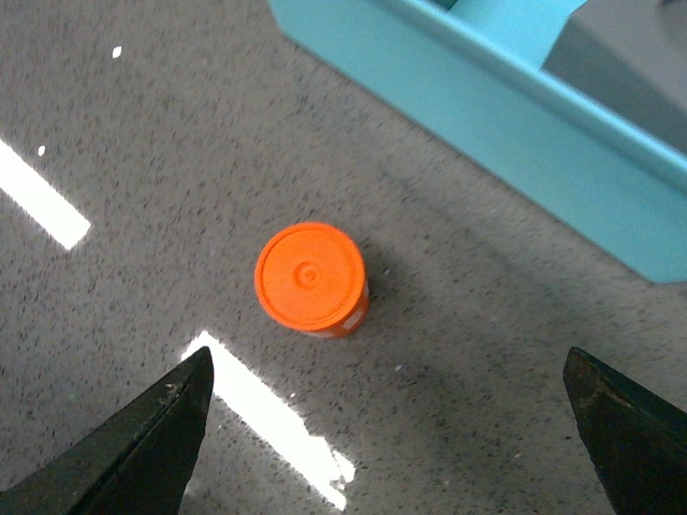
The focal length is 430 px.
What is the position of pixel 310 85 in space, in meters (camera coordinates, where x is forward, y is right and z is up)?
(0.291, -0.023, 0.121)

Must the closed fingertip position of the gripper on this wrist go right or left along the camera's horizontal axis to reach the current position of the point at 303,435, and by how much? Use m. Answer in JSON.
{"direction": "left", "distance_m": 0.031}

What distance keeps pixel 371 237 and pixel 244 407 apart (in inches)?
4.87

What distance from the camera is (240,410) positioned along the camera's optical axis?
24.2 cm

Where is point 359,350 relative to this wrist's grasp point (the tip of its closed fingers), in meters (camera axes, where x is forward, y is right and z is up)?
(0.145, 0.001, -0.028)

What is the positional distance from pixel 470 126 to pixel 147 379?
23.5cm

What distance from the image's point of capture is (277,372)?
0.806 ft

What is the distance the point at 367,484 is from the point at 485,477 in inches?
2.45

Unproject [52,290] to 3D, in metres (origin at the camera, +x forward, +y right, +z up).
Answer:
(0.269, -0.186, -0.018)

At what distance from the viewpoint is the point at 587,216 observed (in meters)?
0.228

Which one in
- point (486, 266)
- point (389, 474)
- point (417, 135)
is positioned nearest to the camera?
point (389, 474)

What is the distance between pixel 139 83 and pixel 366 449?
28.9 cm

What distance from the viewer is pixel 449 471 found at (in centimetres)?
22.6

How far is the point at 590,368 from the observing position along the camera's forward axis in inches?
3.57

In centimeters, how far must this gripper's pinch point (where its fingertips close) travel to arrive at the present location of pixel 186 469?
4.7

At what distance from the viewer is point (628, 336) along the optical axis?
0.772 feet

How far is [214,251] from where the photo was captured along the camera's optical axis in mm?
267

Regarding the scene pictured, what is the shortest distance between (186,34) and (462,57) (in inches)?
8.75

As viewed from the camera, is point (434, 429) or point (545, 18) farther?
point (545, 18)

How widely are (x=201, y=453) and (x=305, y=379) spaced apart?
71mm

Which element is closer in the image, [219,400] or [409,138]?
[219,400]

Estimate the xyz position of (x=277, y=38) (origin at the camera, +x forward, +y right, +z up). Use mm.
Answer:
(304, -48, 161)

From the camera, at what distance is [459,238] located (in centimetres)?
25.7

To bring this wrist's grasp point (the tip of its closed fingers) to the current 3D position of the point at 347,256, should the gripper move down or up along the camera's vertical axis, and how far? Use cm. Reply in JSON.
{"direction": "up", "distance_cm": 2.5}

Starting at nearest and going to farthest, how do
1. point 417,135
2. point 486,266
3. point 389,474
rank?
point 389,474
point 486,266
point 417,135

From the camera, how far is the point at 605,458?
0.085 m

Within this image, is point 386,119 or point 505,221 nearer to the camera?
point 505,221
